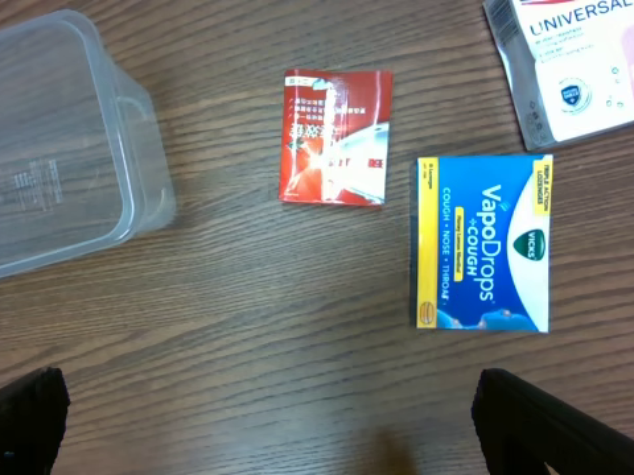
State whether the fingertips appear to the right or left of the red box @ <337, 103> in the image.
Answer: left
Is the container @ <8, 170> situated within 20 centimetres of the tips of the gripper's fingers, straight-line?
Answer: nope
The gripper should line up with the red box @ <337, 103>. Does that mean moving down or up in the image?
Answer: up
